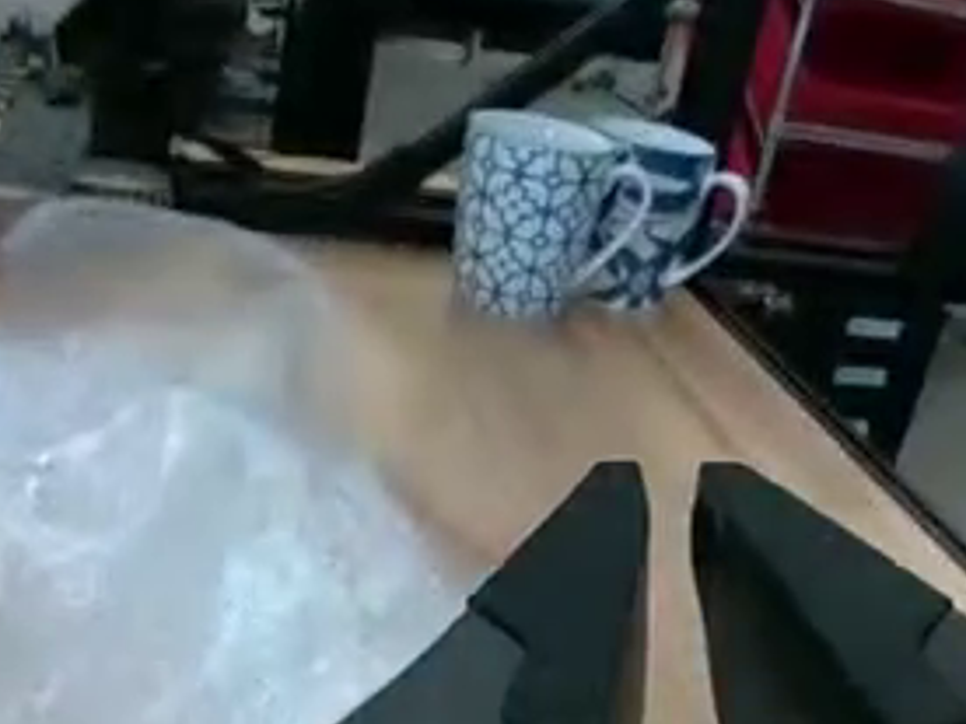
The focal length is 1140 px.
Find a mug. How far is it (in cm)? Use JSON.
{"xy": [547, 176], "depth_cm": 67.1}
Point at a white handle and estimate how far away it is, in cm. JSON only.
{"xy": [719, 183], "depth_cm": 75.0}
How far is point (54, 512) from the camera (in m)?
0.30
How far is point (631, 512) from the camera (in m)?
0.09
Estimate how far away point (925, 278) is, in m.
0.90
